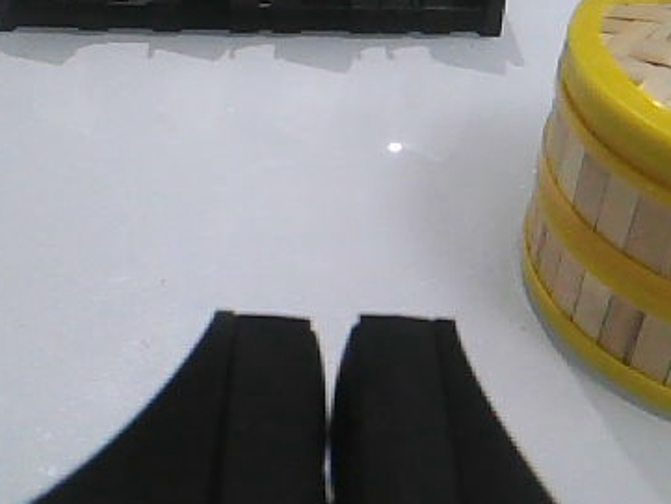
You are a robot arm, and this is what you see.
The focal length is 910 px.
The surface at (350, 408) is at a depth of 10 cm.
Looking at the surface at (56, 25) and the surface at (632, 12), what sits nearer the lens is the surface at (632, 12).
In camera coordinates, the surface at (188, 90) has a depth of 65 cm.
The surface at (2, 447) is at a depth of 43 cm.
The depth of the surface at (277, 179) is 58 cm.
The camera sees the surface at (409, 32) at a depth of 72 cm.
